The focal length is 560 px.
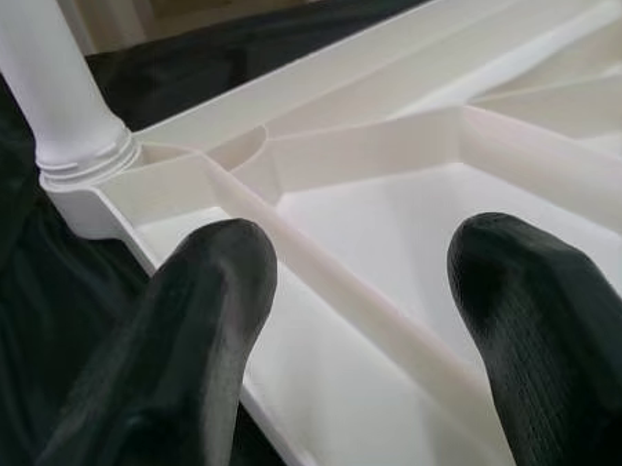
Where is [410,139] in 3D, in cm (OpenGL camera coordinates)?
(4.2, 3.9, -23.7)

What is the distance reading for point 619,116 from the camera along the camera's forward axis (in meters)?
0.23

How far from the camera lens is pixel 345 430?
0.482 ft

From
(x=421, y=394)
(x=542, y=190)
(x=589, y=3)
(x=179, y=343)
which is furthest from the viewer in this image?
(x=589, y=3)

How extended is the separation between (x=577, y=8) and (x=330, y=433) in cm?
32.1

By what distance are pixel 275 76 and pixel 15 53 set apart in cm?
11.2

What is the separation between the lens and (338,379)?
16.1 cm

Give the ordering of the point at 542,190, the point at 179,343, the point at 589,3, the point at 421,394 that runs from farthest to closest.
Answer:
1. the point at 589,3
2. the point at 542,190
3. the point at 421,394
4. the point at 179,343

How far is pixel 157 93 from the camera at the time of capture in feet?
1.29

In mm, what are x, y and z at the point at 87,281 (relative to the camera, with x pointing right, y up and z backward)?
(-97, -21, -247)

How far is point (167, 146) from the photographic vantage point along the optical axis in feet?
0.86

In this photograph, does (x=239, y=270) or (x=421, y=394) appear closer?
(x=239, y=270)

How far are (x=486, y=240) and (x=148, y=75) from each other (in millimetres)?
395

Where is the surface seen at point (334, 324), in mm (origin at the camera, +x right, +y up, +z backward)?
(7, -29, -178)

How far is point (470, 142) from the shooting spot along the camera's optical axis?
23.3 centimetres

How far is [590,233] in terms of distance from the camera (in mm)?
194

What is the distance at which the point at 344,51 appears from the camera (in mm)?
278

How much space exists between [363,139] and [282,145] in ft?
0.12

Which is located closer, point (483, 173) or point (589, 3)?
point (483, 173)

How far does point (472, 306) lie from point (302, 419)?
7.6 centimetres

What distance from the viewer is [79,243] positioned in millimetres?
271

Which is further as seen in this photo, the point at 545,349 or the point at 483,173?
the point at 483,173

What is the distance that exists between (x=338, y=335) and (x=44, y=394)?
0.11 m
